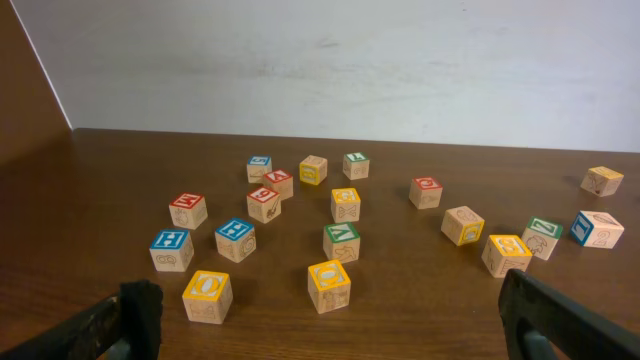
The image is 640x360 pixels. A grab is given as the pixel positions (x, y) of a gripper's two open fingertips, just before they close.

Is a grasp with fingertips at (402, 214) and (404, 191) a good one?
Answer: No

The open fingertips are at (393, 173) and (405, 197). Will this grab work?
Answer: No

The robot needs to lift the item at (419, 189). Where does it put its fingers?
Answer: [[397, 194], [449, 198]]

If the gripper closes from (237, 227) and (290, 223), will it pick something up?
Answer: No

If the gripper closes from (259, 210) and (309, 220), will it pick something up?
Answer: No

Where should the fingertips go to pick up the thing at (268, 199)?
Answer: [[240, 206], [288, 215]]

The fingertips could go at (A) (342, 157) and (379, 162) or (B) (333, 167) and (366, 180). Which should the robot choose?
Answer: B

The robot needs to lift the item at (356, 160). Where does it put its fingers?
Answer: [[339, 173], [370, 168]]

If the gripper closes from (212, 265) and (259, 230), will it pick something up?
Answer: Yes

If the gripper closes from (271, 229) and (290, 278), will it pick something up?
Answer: No

